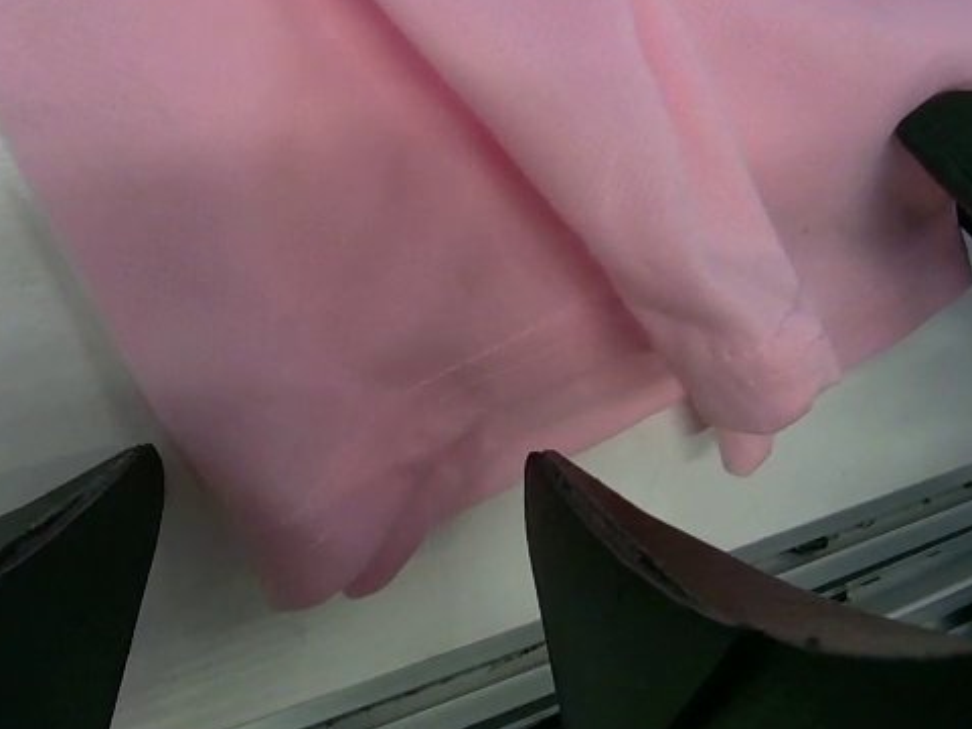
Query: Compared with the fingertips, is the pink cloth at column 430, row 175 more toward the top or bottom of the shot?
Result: top
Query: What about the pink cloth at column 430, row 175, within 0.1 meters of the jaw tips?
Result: yep
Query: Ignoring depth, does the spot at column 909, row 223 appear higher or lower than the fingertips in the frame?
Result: higher
